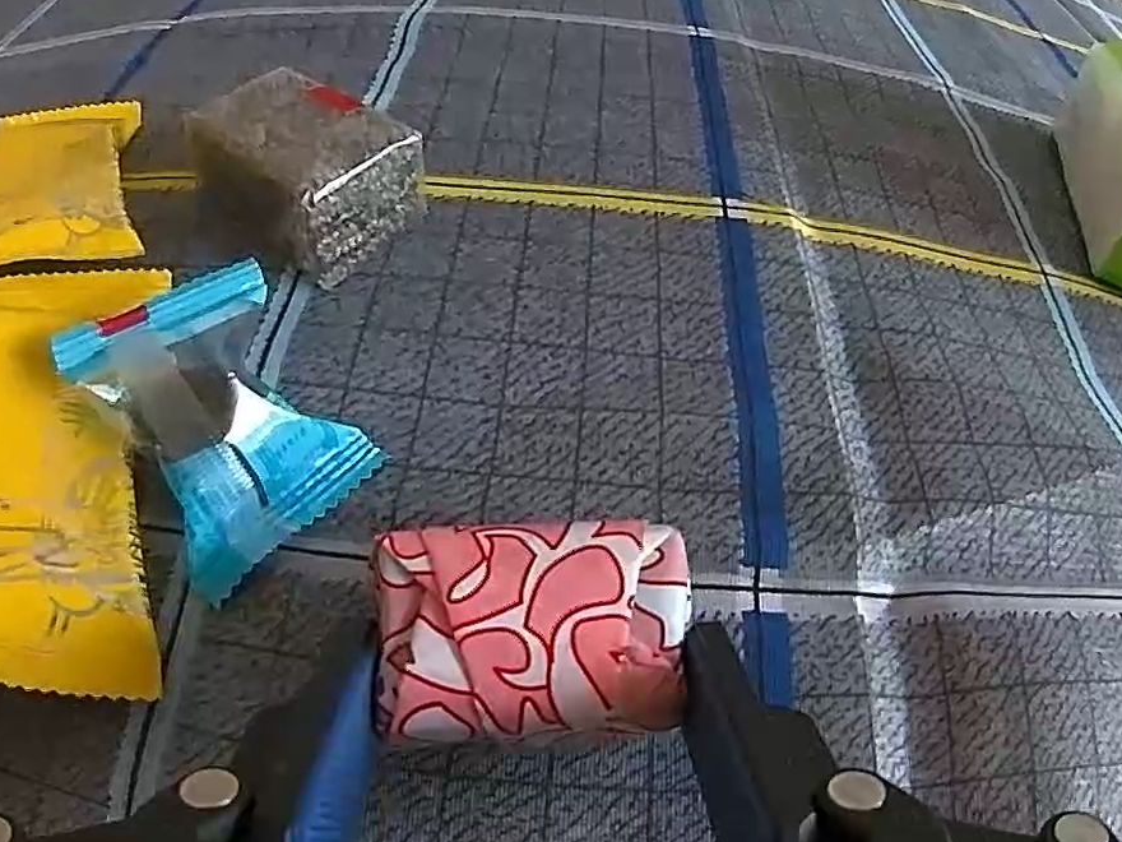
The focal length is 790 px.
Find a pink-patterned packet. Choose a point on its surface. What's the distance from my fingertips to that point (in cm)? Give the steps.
Where the fingertips would meet: at (536, 649), depth ~ 12.9 cm
Pink-patterned packet: at (513, 629), depth ~ 10.5 cm
Forward = object depth - fingertip depth = 10.5 - 12.9 = -2.4 cm
Right of the fingertips ~ -0.3 cm
Down from the fingertips ~ -1.0 cm
Distance = sqrt(forward**2 + right**2 + down**2) = sqrt((-2.4)**2 + (-0.3)**2 + (-1.0)**2) = 2.6 cm
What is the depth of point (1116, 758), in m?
0.112
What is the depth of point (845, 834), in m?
0.066
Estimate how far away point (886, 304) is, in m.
0.181
